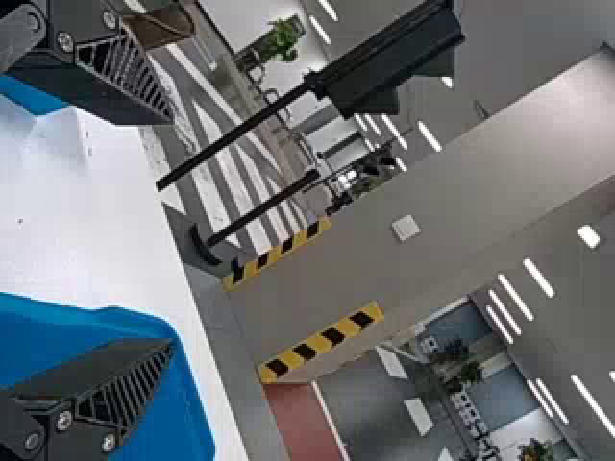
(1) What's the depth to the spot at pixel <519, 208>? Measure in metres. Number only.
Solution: 2.19
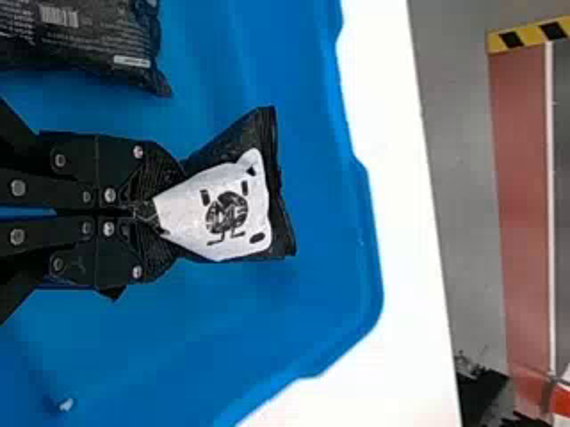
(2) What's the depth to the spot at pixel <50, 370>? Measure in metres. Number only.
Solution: 0.22
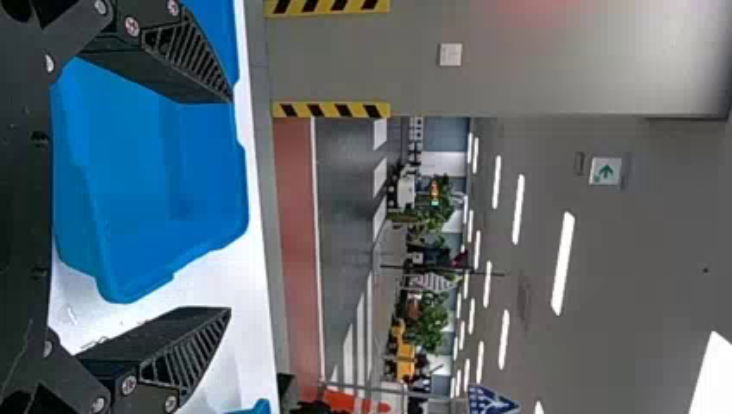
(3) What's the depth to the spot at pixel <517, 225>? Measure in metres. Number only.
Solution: 6.61
